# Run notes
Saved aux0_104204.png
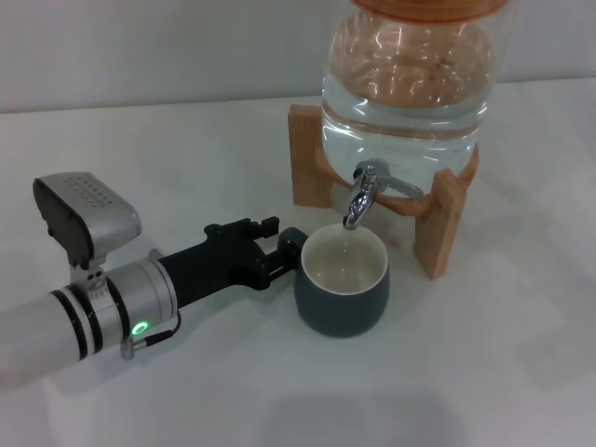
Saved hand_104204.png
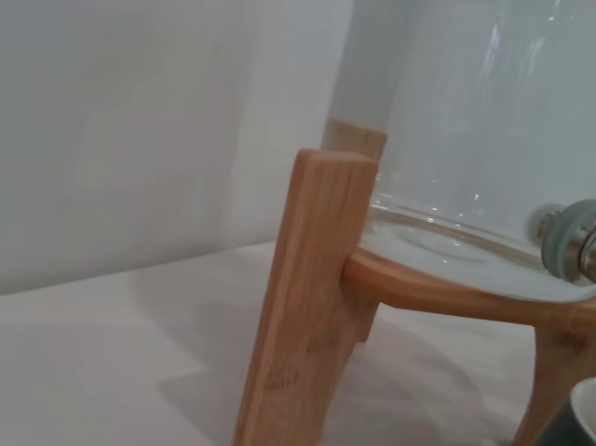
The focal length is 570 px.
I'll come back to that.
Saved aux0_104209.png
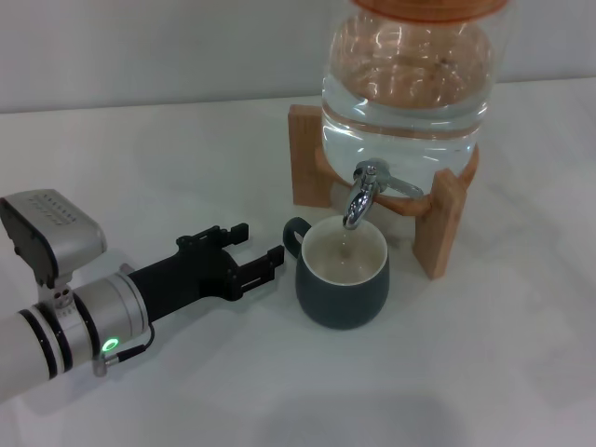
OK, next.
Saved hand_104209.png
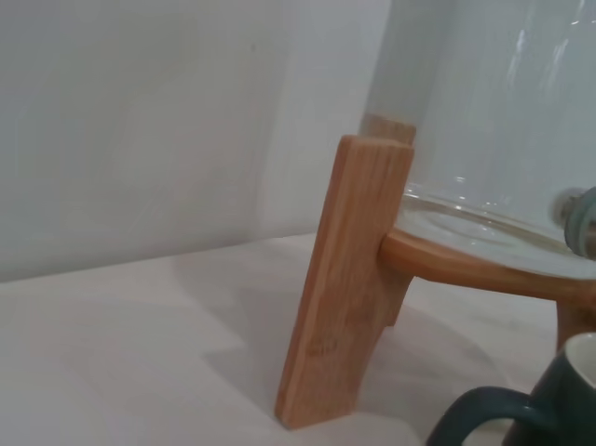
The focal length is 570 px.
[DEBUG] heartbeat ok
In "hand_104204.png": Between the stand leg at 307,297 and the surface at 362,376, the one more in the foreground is the stand leg at 307,297.
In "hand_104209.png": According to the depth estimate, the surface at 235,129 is 45.5 cm from the camera.
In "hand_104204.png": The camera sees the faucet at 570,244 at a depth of 21.3 cm.
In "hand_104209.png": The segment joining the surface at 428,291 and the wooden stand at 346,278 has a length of 25.4 cm.
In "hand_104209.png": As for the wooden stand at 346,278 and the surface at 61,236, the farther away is the surface at 61,236.
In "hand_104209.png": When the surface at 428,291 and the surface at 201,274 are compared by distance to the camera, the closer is the surface at 201,274.
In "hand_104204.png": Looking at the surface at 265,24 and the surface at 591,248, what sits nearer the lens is the surface at 591,248.
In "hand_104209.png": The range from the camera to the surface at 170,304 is 35.9 cm.
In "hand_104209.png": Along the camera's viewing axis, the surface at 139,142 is 39.1 cm out.
